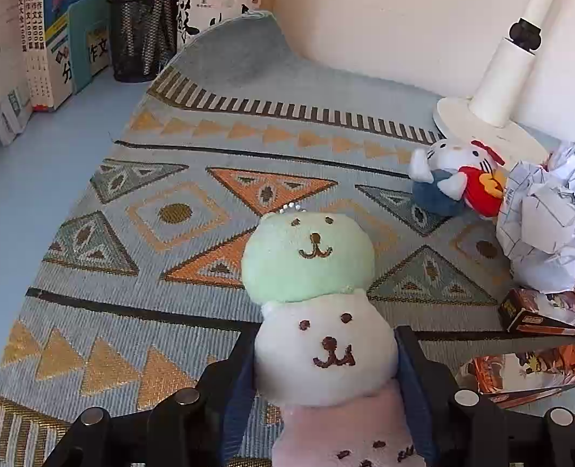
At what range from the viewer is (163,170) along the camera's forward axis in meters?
0.21

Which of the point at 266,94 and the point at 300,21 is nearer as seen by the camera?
the point at 266,94

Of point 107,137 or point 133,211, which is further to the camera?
point 107,137

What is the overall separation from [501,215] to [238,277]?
0.509 ft

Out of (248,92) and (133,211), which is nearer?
(133,211)

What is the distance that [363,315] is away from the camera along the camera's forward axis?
0.337ft

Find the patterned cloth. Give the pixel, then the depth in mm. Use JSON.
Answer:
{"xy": [113, 319], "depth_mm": 137}

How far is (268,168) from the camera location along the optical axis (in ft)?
0.73

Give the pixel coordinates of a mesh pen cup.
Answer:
[140, 33]

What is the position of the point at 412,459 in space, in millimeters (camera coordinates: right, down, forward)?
(37, 70, 80)

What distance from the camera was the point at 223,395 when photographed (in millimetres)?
78

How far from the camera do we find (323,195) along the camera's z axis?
8.26 inches

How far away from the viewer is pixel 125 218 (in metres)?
0.18

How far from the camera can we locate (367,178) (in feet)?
0.75

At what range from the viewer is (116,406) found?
0.363ft

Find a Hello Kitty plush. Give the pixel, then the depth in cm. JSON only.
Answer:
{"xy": [458, 179], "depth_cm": 17.6}

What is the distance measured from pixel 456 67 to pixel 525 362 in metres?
0.36

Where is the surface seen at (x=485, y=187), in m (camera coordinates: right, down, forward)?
(0.122, -0.030, 0.179)

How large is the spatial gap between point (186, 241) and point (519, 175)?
19.4 centimetres

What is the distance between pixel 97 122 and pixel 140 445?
27.1 centimetres
